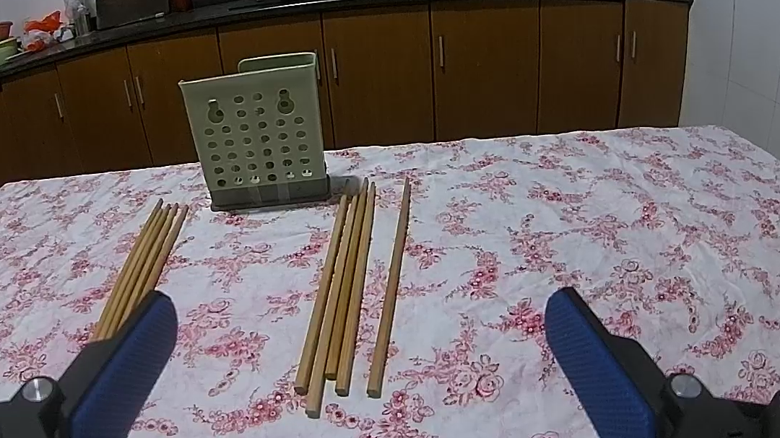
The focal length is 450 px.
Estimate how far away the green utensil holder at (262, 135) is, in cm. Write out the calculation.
True span ≈ 13.1 cm
Edge pixels: (193, 140), (320, 126)
Apparent span = √((320 − 193)² + (140 − 126)²) = 128 px
Depth = focal length × true span / apparent span = 450 × 13.1 / 128 = 46.1 cm
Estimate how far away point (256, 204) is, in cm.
46.5
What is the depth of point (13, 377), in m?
0.237
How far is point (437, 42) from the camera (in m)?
1.537
